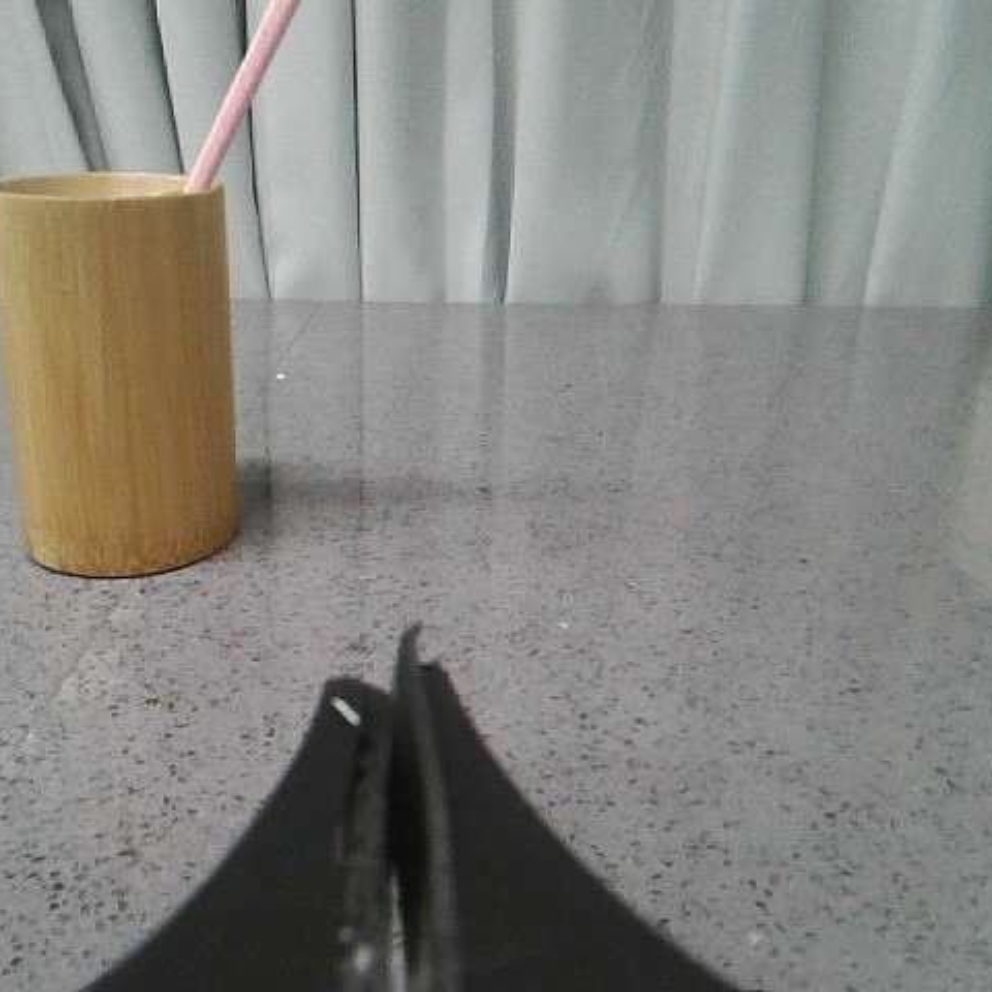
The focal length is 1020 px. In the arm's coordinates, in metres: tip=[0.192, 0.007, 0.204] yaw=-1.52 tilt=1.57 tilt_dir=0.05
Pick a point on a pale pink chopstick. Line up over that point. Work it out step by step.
Pale pink chopstick: at (238, 94)
Where the gripper would land: below the image
Error right in the image ≈ -0.044 m
Error up in the image ≈ 0.253 m
Image right, in the arm's axes = (cos(yaw), sin(yaw)) = (cos(-1.52), sin(-1.52)) = (0.051, -0.999)
Image up, in the arm's axes = (-sin(yaw), cos(yaw)) = (0.999, 0.051)
Move = error right × image right + error up × image up = -0.044 × (0.051, -0.999) + 0.253 × (0.999, 0.051) = (0.251, 0.057) m
New position = tip + move = (0.192, 0.007) + (0.251, 0.057) = (0.443, 0.064) m
Distance to move = √(0.251² + 0.057²) = 0.257 m
Already lined up (within 0.02 m)? 0.257 ≥ 0.02, so no
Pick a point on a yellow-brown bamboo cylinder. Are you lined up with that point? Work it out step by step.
Yellow-brown bamboo cylinder: at (110, 370)
Where the gripper would land: below the image
Error right in the image ≈ -0.090 m
Error up in the image ≈ 0.222 m
Image right, in the arm's axes = (cos(yaw), sin(yaw)) = (cos(-1.52), sin(-1.52)) = (0.051, -0.999)
Image up, in the arm's axes = (-sin(yaw), cos(yaw)) = (0.999, 0.051)
Move = error right × image right + error up × image up = -0.090 × (0.051, -0.999) + 0.222 × (0.999, 0.051) = (0.217, 0.101) m
New position = tip + move = (0.192, 0.007) + (0.217, 0.101) = (0.409, 0.108) m
Distance to move = √(0.217² + 0.101²) = 0.239 m
Lined up (within 0.02 m)? 0.239 ≥ 0.02, so no
